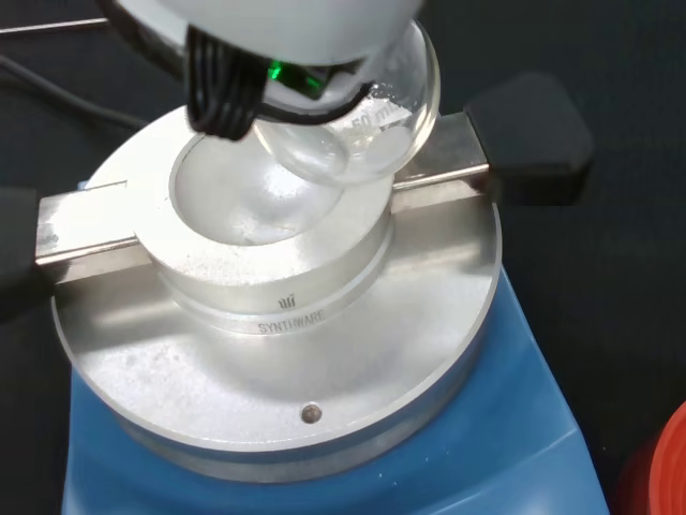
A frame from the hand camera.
Is a heater in the frame? Answer: Yes.
How far is it from the point at (637, 498) over to the point at (253, 163)? (in cm) Answer: 16 cm.
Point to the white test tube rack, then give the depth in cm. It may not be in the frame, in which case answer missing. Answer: missing
Point to the round-bottom flask, then give the depth in cm. It may not be in the frame, in which case answer missing. Answer: (370, 133), 16 cm
